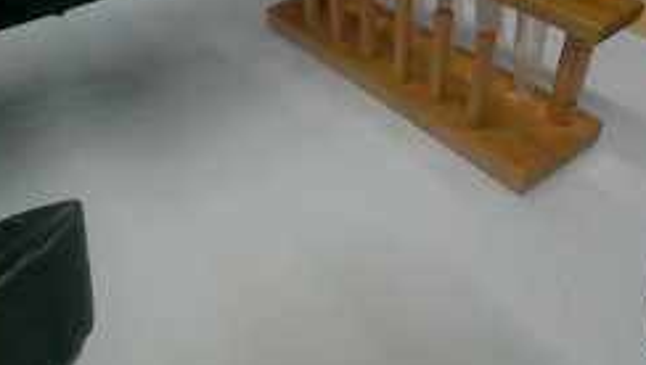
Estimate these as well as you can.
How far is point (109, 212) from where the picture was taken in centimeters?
31.0
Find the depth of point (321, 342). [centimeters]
24.8
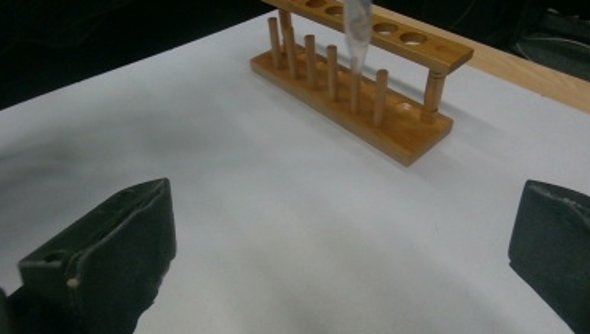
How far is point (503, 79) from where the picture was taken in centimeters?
37.7
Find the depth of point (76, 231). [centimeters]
6.5
